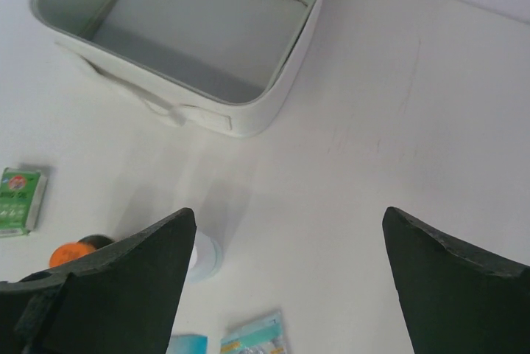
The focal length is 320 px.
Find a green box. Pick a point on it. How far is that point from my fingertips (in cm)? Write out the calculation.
Where the fingertips would meet: pixel (288, 213), depth: about 14.9 cm
Green box: pixel (22, 184), depth: about 31.7 cm
Ahead = object depth - fingertip depth = 31.7 - 14.9 = 16.8 cm
Right of the fingertips: about -27.2 cm
Down from the fingertips: about -1.0 cm
Straight-line distance = sqrt(ahead^2 + right^2 + down^2) = sqrt(16.8^2 + (-27.2)^2 + (-1.0)^2) = 32.0 cm
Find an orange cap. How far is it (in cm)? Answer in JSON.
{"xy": [72, 250], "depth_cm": 23.5}
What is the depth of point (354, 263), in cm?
35.2
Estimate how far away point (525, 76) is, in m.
0.445
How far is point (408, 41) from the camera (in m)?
0.435
